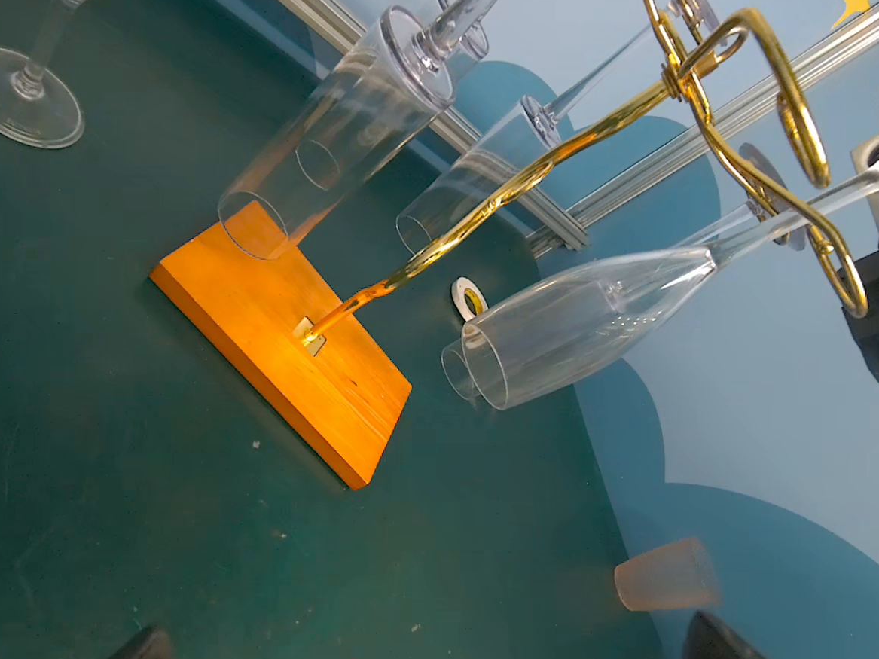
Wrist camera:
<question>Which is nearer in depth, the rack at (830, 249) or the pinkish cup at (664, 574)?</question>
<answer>rack</answer>
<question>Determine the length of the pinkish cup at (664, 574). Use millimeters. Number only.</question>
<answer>126</answer>
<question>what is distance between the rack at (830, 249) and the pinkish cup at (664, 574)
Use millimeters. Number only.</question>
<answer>568</answer>
